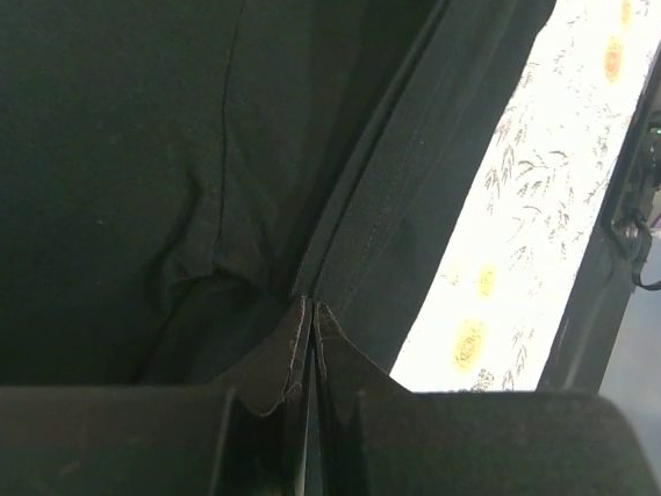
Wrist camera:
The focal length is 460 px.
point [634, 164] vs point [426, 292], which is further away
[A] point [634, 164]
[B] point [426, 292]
A
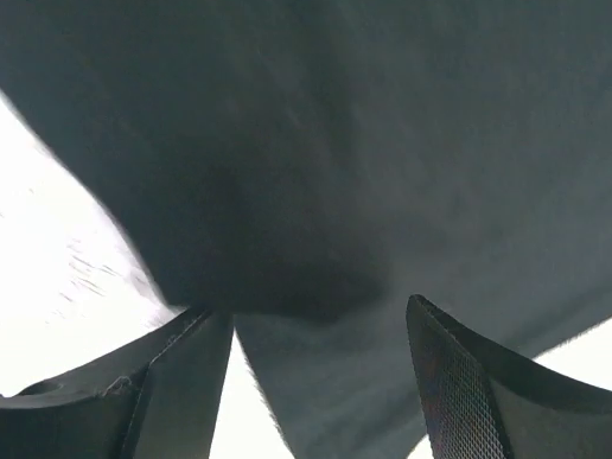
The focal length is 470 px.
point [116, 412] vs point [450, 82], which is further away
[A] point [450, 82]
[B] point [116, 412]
A
